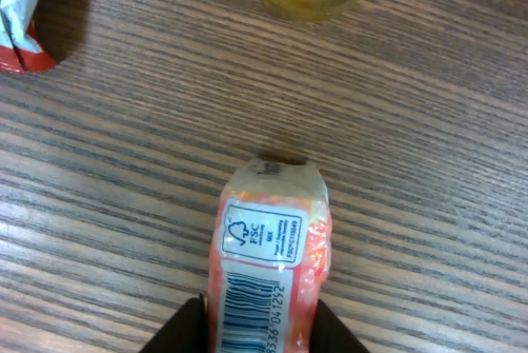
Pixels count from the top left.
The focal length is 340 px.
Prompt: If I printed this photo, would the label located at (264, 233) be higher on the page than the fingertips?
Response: yes

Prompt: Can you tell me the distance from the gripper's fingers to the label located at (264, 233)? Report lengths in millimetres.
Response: 31 mm

